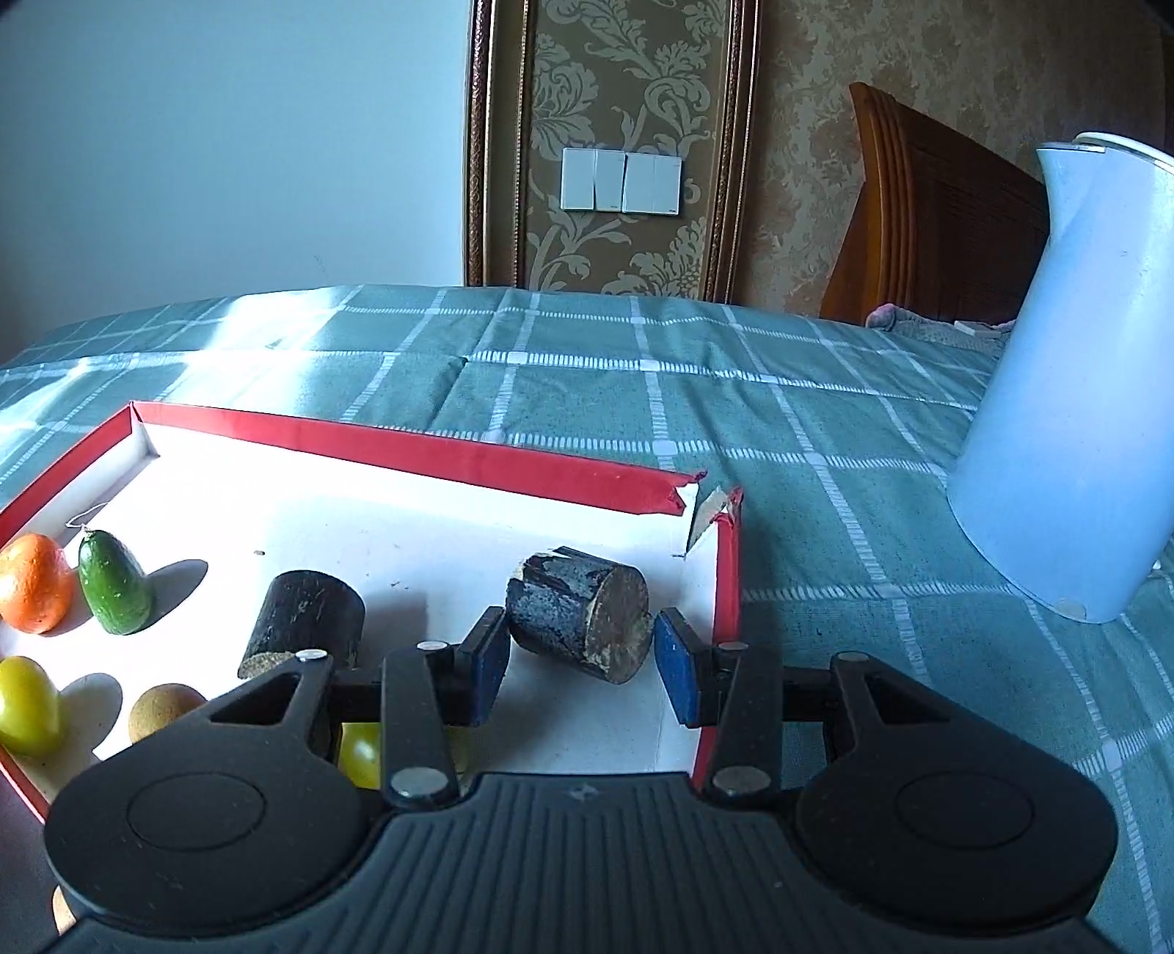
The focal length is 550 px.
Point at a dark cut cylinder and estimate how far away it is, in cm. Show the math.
Location: (577, 607)
Endpoints: (561, 661), (600, 557)
Size in pixels = sqrt((600 - 561)^2 + (661 - 557)^2) = 111 px
True size ≈ 2.7 cm
Distance = focal length * true size / size in pixels = 550 * 2.7 / 111 = 13.4 cm
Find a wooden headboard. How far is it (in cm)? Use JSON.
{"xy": [947, 230], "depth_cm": 76.8}
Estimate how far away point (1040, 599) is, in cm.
19.8
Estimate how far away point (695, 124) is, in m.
0.65
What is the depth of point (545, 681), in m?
0.17
